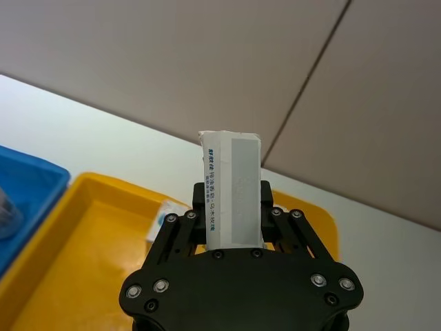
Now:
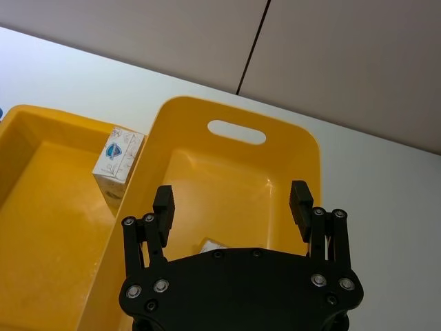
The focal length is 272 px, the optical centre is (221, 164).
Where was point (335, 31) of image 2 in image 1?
[352, 126]
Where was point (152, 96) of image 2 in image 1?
[189, 164]
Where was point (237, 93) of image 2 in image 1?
[262, 165]
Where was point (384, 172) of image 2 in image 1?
[397, 247]
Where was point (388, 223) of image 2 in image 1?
[404, 298]
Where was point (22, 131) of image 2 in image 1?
[83, 193]
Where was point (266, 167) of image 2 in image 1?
hidden
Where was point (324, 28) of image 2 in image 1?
[343, 123]
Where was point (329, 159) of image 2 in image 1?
[345, 231]
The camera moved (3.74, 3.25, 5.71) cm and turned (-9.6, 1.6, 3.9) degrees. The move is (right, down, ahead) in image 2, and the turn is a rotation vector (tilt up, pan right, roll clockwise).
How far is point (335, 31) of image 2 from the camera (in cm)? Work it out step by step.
Match in image 1: (352, 126)
Lens distortion: small
With the camera's turn undone = (352, 126) rotated by (9.6, -1.6, -3.9) degrees = (343, 70)
Parallax in y = 70 - 31 = 39 px
Pixels from centre = 70 - 164 = -94 px
Depth = (focal length * move down - pixels from centre * move ahead) / parallax = (272 * 3.25 - (-94) * 5.71) / 39 = (884 - (-536.74)) / 39 = 1420.74 / 39 = 36.4 cm
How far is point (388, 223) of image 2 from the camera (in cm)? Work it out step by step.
Match in image 1: (404, 298)
Lens distortion: small
With the camera's turn undone = (404, 298) rotated by (9.6, -1.6, -3.9) degrees = (389, 232)
Parallax in y = 232 - 223 = 9 px, too small to triangulate
Depth ~ 45.0 cm
